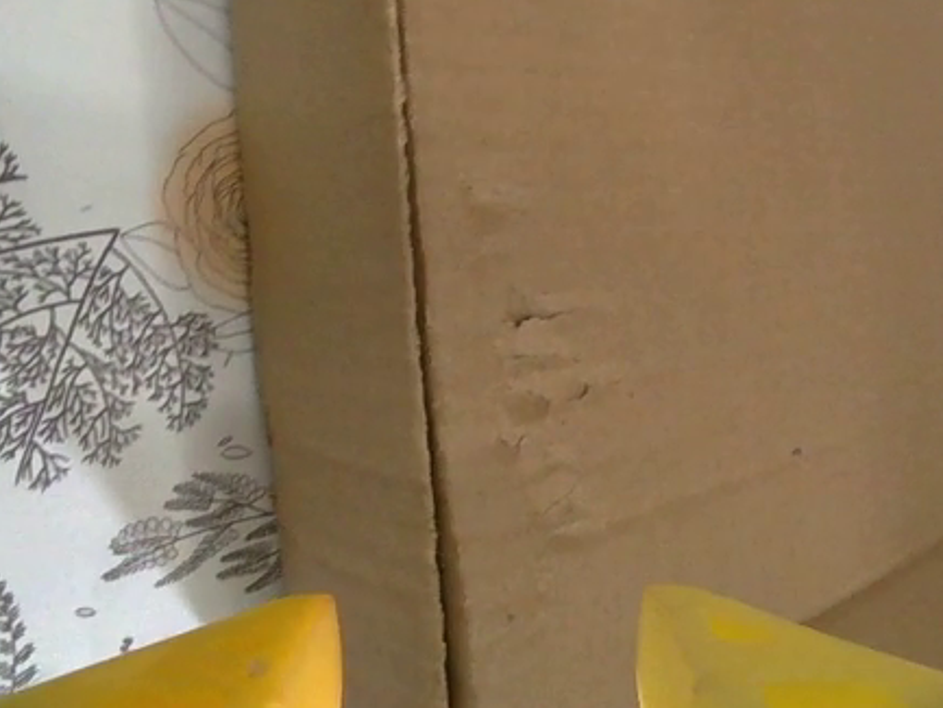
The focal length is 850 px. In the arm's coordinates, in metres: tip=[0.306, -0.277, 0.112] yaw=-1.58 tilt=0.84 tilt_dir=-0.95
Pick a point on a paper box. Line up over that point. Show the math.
Paper box: at (687, 255)
Going straight down, the gripper lands at: (169, 505)
Gap right in the image ≈ 0.083 m
Gap up in the image ≈ 0.048 m
Image right, in the arm's axes = (cos(yaw), sin(yaw)) = (cos(-1.58), sin(-1.58)) = (-0.009, -1.000)
Image up, in the arm's axes = (-sin(yaw), cos(yaw)) = (1.000, -0.009)
Move = gap right × image right + gap up × image up = 0.083 × (-0.009, -1.000) + 0.048 × (1.000, -0.009) = (0.047, -0.083) m
Target = tip + move = (0.306, -0.277) + (0.047, -0.083) = (0.353, -0.360) m
Length of the move = √(0.047² + (-0.083)²) = 0.095 m
Lined up already (within 0.02 m)? 0.095 ≥ 0.02, so no
